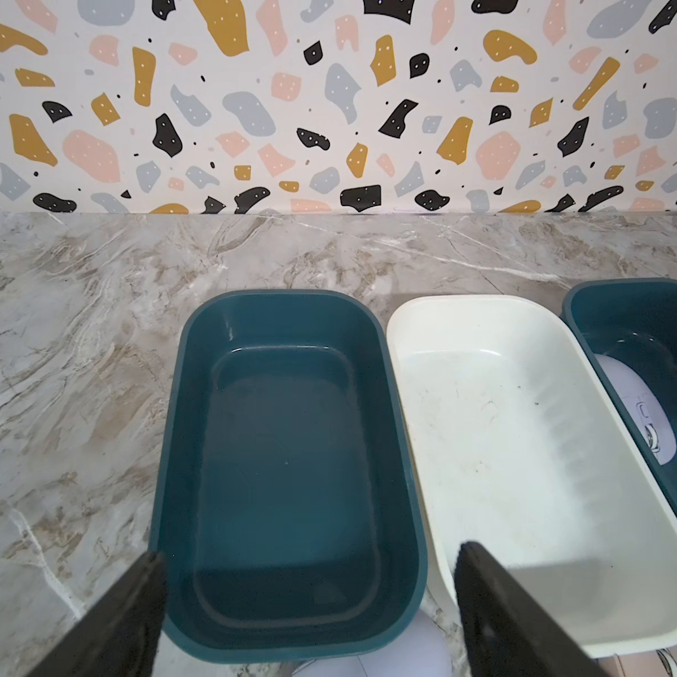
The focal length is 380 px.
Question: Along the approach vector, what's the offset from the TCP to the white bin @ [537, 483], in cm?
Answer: 17.3

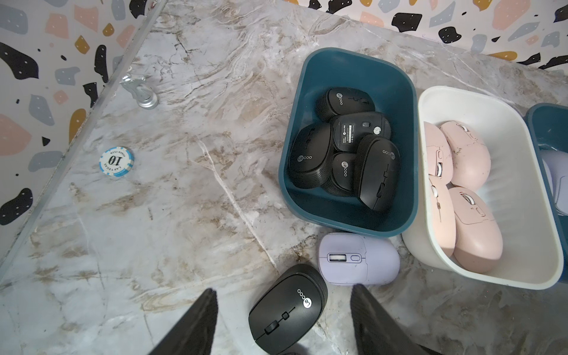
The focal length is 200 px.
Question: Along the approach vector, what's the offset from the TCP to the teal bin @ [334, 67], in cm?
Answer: 28.7

